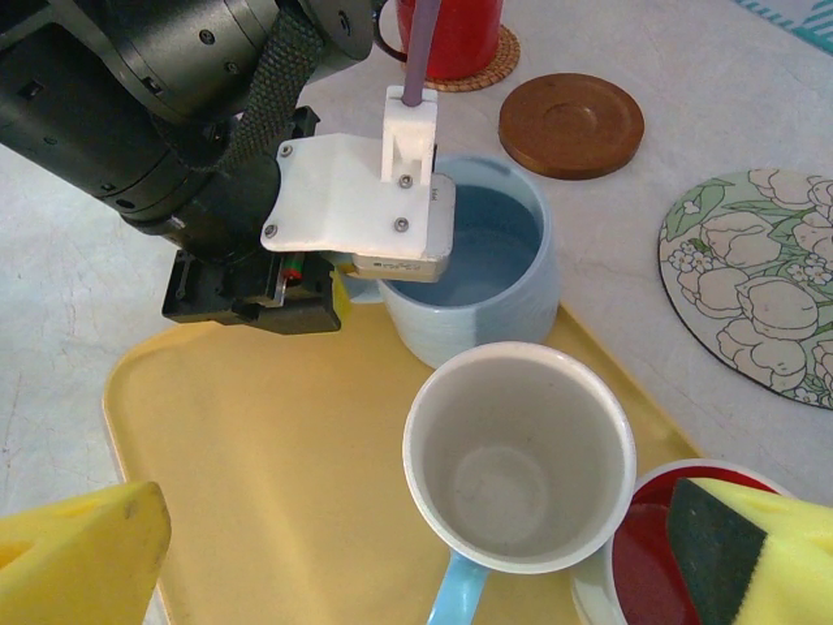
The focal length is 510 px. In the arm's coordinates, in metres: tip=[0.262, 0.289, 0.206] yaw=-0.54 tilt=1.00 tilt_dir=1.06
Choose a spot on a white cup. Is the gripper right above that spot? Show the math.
White cup: at (518, 452)
Spot straight below the gripper: (431, 579)
Error right in the picture: about 0.048 m
Error up in the picture: about 0.060 m
Picture right, in the arm's axes = (cos(yaw), sin(yaw)) = (cos(-0.54), sin(-0.54)) = (0.858, -0.514)
Picture up, in the arm's axes = (-sin(yaw), cos(yaw)) = (0.514, 0.858)
Move = error right * picture right + error up * picture up = 0.048 * (0.858, -0.514) + 0.060 * (0.514, 0.858) = (0.072, 0.027) m
New position = tip + move = (0.262, 0.289) + (0.072, 0.027) = (0.334, 0.316) m
Distance to move = sqrt(0.072^2 + 0.027^2) = 0.077 m
Lined up (within 0.02 m)? 0.077 >= 0.02, so no
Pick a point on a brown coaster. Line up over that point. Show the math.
Brown coaster: at (570, 126)
Spot straight below the gripper: (431, 579)
Error right in the picture: about 0.116 m
Error up in the picture: about 0.311 m
Picture right, in the arm's axes = (cos(yaw), sin(yaw)) = (cos(-0.54), sin(-0.54)) = (0.858, -0.514)
Picture up, in the arm's axes = (-sin(yaw), cos(yaw)) = (0.514, 0.858)
Move = error right * picture right + error up * picture up = 0.116 * (0.858, -0.514) + 0.311 * (0.514, 0.858) = (0.259, 0.207) m
New position = tip + move = (0.262, 0.289) + (0.259, 0.207) = (0.521, 0.496) m
Distance to move = sqrt(0.259^2 + 0.207^2) = 0.332 m
Lined up already (within 0.02 m)? 0.332 >= 0.02, so no
